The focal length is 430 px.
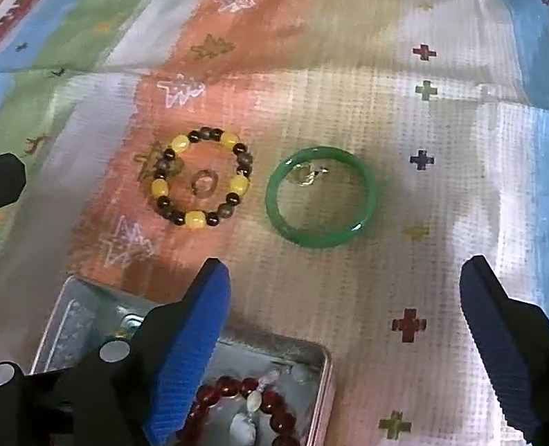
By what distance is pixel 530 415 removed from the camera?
64mm

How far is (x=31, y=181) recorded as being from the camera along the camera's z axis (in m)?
0.32

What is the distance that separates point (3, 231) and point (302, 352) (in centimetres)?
26.6

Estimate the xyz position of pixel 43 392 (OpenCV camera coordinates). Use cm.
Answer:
(-5.2, 3.8, 7.8)

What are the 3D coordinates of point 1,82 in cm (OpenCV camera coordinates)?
(-32.2, -14.2, 39.7)

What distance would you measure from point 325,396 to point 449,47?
0.29 metres

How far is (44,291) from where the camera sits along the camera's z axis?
0.887ft

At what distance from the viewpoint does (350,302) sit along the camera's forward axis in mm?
246

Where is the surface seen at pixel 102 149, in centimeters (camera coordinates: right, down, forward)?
(-14.2, -5.5, 32.4)

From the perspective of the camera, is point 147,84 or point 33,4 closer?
point 147,84

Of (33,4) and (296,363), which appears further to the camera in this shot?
(33,4)

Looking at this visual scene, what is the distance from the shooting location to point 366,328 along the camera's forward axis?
236 millimetres

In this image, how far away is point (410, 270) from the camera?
24.2cm

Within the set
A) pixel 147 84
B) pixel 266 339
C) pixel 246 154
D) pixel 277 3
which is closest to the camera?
pixel 266 339

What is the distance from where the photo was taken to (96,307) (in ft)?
0.74

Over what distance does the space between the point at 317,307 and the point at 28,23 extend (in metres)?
0.51

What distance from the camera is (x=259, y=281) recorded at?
0.26 meters

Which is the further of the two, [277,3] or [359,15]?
[277,3]

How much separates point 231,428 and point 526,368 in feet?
0.61

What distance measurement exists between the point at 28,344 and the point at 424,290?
26.3cm

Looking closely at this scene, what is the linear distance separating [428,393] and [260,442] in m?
0.09

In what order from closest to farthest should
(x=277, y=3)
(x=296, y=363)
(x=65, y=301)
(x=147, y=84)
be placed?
1. (x=65, y=301)
2. (x=296, y=363)
3. (x=147, y=84)
4. (x=277, y=3)

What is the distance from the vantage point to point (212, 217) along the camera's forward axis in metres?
0.28
